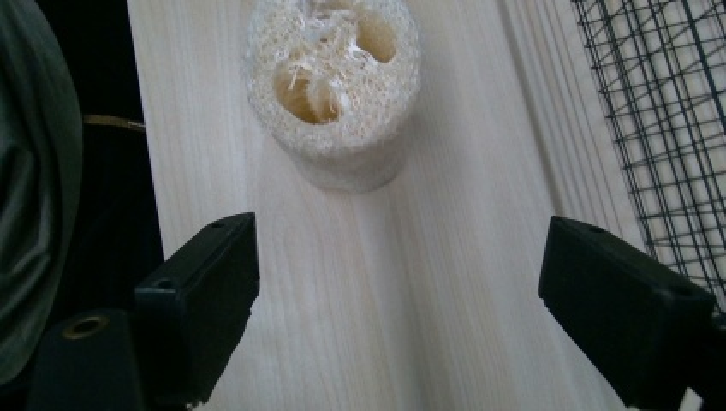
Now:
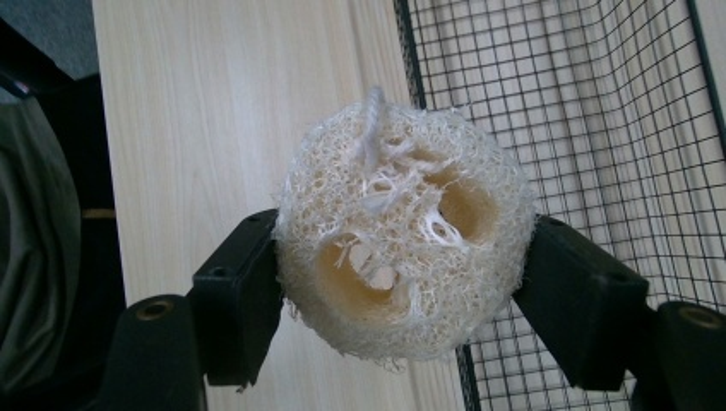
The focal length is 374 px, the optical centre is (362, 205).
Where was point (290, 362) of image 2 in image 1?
[388, 240]
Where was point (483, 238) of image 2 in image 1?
moved
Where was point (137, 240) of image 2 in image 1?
[165, 92]
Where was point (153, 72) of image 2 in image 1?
out of view
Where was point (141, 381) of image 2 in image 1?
on the gripper
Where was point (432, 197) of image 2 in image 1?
moved
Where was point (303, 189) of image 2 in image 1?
moved
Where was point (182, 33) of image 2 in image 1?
out of view
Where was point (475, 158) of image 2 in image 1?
moved
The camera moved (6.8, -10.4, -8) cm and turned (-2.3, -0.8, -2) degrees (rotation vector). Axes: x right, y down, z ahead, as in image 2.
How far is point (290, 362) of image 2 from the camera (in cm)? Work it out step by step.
Match in image 1: (388, 240)
Lens distortion: small
Without the rotation = (388, 240) rotated by (2.3, 0.8, 2) degrees = (392, 226)
Disparity in y = 226 - 362 = -136 px
Pixels from centre = 226 - 205 = 21 px
Depth = (focal length * move down - pixels from centre * move ahead) / disparity = (374 * (-10.4) - 21 * (-8)) / (-136) = (-3889.6 - (-168)) / (-136) = -3721.6 / (-136) = 27.4 cm
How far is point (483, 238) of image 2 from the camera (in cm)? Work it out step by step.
Match in image 1: it moved, so can't triangulate
Estimated depth ≈ 7.3 cm
